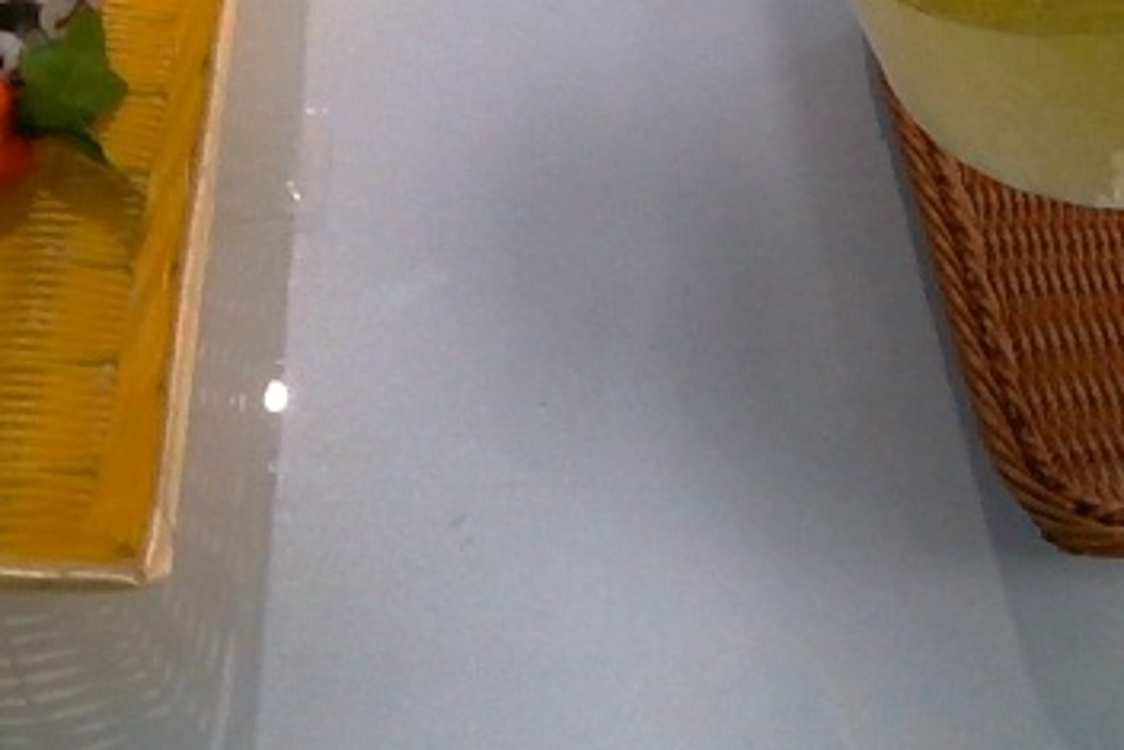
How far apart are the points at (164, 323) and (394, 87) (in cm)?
18.7
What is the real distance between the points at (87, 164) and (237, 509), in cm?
16.2
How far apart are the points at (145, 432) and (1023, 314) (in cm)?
31.2
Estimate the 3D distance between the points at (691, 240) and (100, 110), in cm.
24.8
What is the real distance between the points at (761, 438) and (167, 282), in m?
0.217
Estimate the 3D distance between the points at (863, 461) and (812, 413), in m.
0.025
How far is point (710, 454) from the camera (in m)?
0.460
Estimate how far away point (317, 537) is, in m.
0.426
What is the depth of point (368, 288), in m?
0.494
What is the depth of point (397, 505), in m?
0.429
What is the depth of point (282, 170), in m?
0.524
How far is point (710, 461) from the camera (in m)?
0.459
